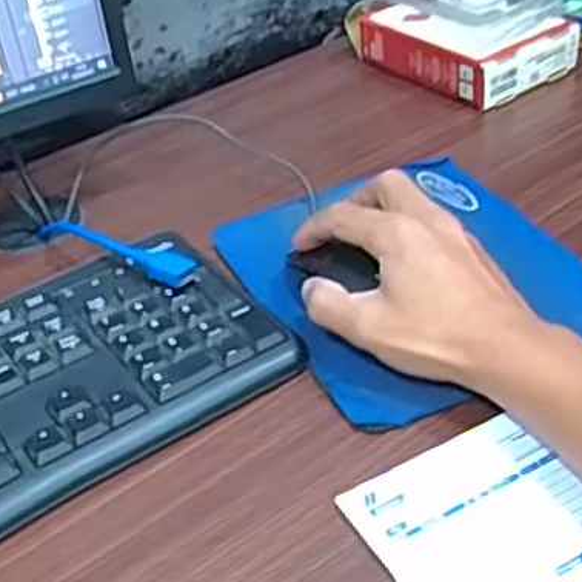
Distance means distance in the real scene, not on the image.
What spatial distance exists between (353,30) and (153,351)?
42.7 centimetres

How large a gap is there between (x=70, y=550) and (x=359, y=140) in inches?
16.67

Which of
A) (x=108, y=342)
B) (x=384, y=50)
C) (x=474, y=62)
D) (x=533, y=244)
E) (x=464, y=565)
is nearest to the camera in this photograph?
(x=464, y=565)

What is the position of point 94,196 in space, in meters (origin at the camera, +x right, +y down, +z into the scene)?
(-0.135, -0.065, 0.631)

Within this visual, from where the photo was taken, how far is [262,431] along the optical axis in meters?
0.440

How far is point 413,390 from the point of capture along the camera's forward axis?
0.443 m

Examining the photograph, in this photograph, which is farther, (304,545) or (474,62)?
(474,62)

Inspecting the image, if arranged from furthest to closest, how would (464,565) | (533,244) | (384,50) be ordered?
(384,50)
(533,244)
(464,565)

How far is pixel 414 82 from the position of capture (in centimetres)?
73.8

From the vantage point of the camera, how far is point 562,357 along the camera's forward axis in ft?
1.266

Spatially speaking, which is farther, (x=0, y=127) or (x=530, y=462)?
(x=0, y=127)

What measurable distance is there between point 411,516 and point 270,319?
0.142 m

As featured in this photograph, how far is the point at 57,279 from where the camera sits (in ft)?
1.726

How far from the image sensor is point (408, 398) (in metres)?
0.440

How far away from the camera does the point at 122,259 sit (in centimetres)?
53.3

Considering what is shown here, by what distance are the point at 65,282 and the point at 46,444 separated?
12.8cm

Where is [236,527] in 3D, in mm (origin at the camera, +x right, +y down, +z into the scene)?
(-24, 103, 395)

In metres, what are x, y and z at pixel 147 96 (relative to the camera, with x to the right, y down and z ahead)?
(-0.120, -0.162, 0.767)

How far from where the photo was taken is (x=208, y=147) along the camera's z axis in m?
0.661

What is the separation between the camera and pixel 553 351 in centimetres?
39.0

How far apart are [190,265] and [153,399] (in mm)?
94

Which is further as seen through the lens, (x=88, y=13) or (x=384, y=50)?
(x=384, y=50)

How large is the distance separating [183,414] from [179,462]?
0.077 feet
